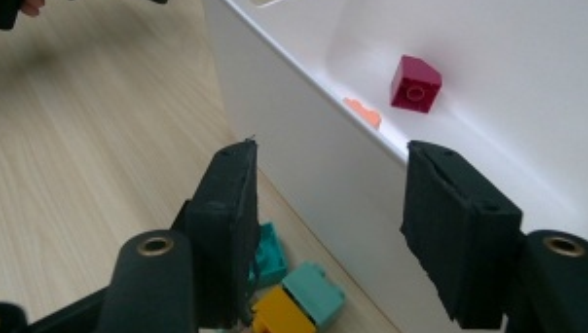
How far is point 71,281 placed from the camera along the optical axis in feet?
0.872

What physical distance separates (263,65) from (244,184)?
122 mm

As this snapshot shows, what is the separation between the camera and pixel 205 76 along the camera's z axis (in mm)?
371

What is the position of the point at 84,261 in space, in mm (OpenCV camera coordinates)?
(-134, 61, 273)

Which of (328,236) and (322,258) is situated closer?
(328,236)

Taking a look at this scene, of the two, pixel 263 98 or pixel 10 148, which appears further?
pixel 10 148

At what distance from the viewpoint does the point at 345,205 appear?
20.3 cm

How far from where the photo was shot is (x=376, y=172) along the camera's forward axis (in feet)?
0.525

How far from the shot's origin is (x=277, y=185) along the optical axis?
28.8 cm

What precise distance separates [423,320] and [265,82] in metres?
0.135

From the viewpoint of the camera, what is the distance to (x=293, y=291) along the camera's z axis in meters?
0.233

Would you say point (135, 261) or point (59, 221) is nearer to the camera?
point (135, 261)

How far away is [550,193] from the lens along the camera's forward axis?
0.297 metres

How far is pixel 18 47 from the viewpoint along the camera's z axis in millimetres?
389

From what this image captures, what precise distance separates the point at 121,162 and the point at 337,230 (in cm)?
17.9

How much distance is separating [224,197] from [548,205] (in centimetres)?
29.0

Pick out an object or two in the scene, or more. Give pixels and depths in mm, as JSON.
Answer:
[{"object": "teal brick", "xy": [314, 293], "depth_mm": 233}, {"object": "yellow brick", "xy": [283, 322], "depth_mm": 224}]

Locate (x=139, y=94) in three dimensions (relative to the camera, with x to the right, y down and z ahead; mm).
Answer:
(-132, -62, 358)
